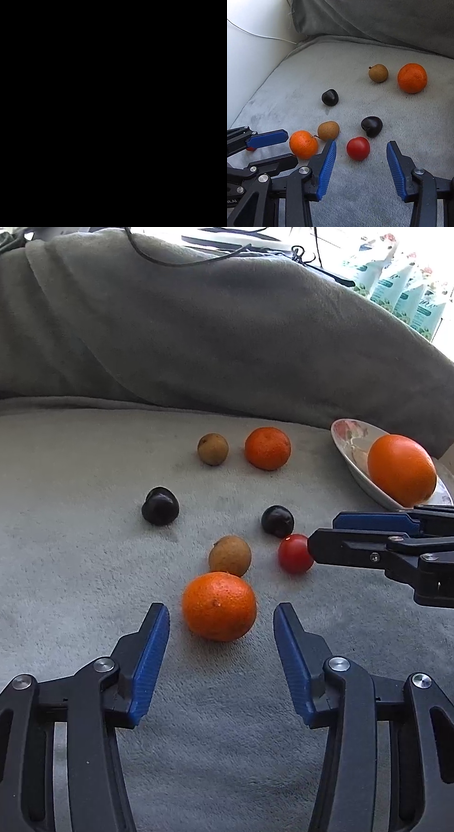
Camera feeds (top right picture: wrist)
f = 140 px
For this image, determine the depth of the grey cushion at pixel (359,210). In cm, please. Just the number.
11.4
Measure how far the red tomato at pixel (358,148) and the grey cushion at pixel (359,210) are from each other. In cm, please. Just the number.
6.6
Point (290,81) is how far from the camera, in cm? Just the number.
30.3
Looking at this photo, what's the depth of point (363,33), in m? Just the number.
0.261
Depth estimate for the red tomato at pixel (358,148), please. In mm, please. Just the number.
137
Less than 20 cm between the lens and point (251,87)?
no
